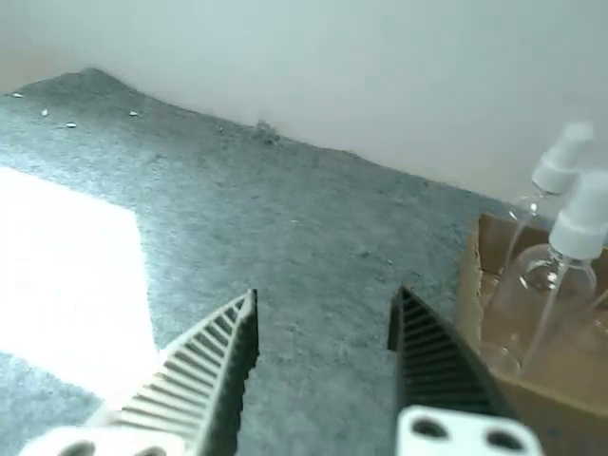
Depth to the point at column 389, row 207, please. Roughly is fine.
It's 431 mm away.

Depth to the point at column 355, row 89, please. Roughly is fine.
It's 460 mm away.

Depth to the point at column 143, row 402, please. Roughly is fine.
It's 84 mm away.

